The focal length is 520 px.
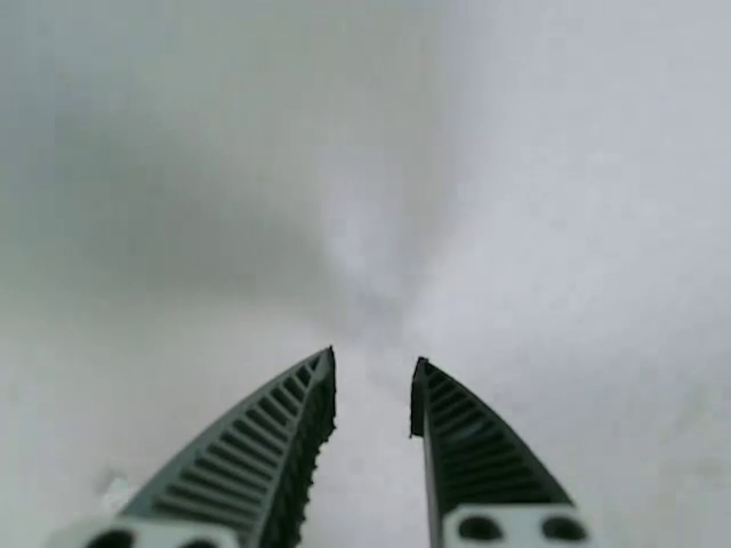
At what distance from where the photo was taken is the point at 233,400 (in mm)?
145

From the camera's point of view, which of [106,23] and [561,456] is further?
[561,456]

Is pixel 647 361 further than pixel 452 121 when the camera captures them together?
Yes

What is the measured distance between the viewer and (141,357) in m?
0.142

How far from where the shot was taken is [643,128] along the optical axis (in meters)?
0.122

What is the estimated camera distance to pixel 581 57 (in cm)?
11.7

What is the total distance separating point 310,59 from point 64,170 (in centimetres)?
6.5

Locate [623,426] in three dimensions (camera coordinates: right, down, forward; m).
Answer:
(0.078, 0.046, 0.151)

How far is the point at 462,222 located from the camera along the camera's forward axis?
5.11 inches

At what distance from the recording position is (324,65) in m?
0.117

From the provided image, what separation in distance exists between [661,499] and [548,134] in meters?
0.120

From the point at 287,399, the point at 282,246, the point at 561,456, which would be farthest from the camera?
the point at 561,456

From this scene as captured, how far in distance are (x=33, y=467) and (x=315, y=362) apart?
10.0 centimetres

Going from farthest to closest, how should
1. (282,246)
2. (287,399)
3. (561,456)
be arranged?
(561,456) > (282,246) > (287,399)

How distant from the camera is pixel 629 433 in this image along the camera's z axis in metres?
0.152

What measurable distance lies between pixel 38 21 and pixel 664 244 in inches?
6.19

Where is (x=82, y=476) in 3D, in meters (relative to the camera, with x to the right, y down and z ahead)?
(-0.081, 0.063, 0.156)

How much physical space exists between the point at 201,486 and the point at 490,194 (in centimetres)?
9.0

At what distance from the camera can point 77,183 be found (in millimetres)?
126

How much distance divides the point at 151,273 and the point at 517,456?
0.097 m

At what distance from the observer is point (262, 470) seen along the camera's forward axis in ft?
0.290

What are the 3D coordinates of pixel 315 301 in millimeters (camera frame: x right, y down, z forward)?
(-10, 9, 137)
